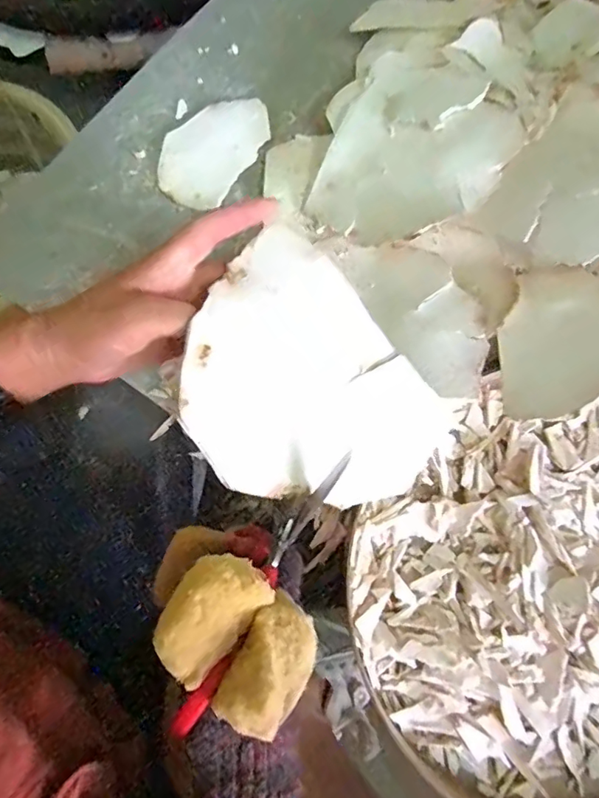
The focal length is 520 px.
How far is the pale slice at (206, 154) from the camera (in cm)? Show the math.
Edges: (256, 98), (173, 200)
Physical size: about 11.8 cm
Apparent size = sqrt((256 - 173)^2 + (200 - 98)^2) = 132 px
Distance from the camera = focal length * physical size / apparent size = 520 * 11.8 / 132 = 46.5 cm
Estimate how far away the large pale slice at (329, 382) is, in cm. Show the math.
Edges: (227, 268), (406, 491)
Physical size: about 17.3 cm
Apparent size = sqrt((406 - 227)^2 + (491 - 268)^2) = 286 px
Distance from the camera = focal length * physical size / apparent size = 520 * 17.3 / 286 = 31.5 cm
